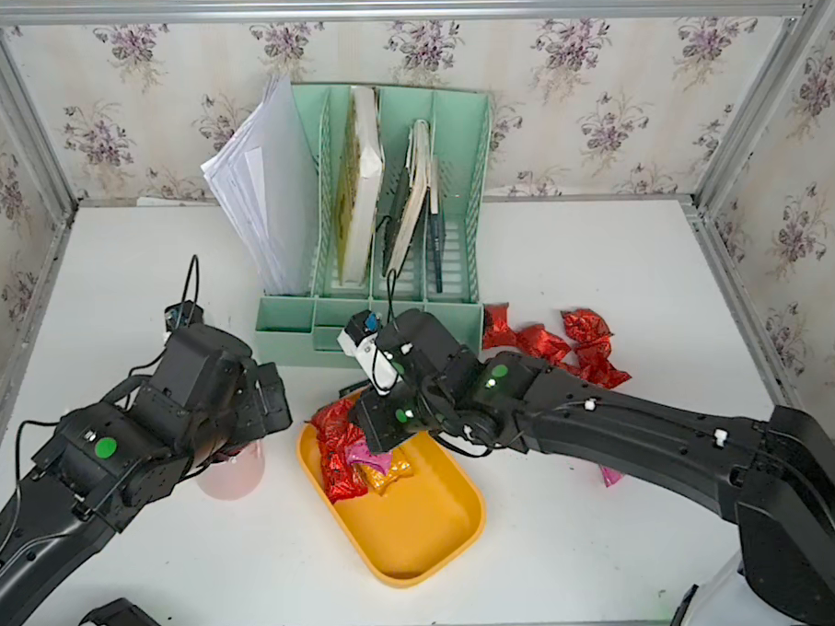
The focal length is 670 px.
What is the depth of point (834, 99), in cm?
97.0
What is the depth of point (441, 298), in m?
1.095
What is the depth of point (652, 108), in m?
1.155
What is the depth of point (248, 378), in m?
0.643
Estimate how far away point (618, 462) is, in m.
0.529
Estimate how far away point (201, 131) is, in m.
1.159
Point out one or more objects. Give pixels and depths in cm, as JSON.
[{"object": "white book in organizer", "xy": [364, 156], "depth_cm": 91.0}, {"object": "dark notebooks in organizer", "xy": [415, 197], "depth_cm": 97.7}, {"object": "white paper stack", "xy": [264, 174], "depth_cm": 92.0}]
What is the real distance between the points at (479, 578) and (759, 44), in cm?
89.6
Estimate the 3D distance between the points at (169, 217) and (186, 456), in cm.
80.4
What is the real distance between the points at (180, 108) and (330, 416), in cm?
61.0
